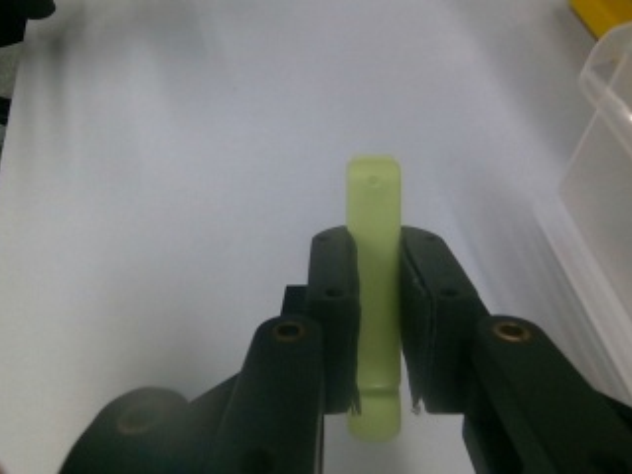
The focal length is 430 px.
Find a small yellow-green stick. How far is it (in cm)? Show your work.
Position in the image: (372, 170)
Endpoints: (374, 157), (374, 439)
Size in pixels = 439 − 157 = 282 px
Physical size ≈ 5.8 cm
Depth = focal length × physical size ÷ size in pixels = 430 × 5.8 ÷ 282 = 8.8 cm
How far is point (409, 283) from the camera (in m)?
0.083
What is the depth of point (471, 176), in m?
0.215
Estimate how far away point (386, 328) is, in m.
0.089
